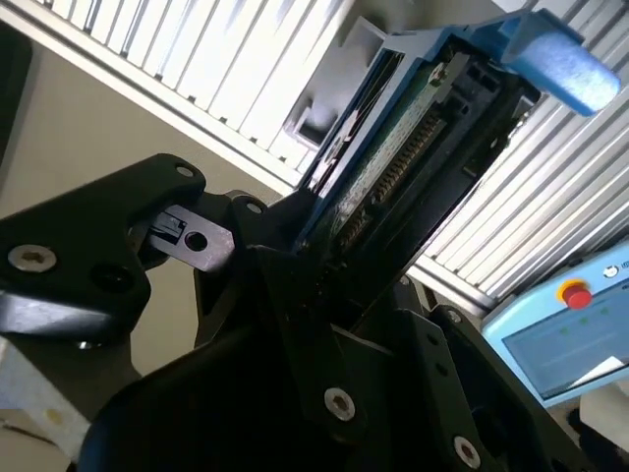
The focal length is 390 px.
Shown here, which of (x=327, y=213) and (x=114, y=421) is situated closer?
(x=114, y=421)

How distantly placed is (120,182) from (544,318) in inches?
22.24

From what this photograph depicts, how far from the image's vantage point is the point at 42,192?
4.627ft

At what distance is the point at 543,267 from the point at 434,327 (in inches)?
20.11

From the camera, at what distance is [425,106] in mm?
95

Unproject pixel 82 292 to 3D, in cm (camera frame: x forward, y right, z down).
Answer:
(6.1, -3.7, 0.9)

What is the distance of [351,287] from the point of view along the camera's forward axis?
0.106 metres

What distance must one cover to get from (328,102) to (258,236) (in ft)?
1.158

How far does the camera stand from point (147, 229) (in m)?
0.090

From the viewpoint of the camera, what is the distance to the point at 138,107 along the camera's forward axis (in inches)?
49.57

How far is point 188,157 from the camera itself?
133.0cm

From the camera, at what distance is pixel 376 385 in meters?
0.081

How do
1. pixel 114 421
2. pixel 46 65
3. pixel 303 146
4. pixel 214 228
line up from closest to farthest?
pixel 114 421, pixel 214 228, pixel 303 146, pixel 46 65

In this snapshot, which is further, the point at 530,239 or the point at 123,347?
the point at 530,239

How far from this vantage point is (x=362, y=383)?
0.258ft

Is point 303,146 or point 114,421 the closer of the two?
point 114,421

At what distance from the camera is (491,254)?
517 millimetres

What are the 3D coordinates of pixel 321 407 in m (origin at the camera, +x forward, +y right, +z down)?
(0.061, 0.001, 0.026)

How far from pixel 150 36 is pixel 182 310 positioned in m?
1.348

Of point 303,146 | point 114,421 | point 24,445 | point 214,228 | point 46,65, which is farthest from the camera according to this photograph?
point 24,445

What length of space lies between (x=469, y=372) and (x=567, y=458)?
26 millimetres

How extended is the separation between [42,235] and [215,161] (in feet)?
4.331

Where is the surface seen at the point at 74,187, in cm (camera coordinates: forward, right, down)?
(139.4, -87.4, -18.9)
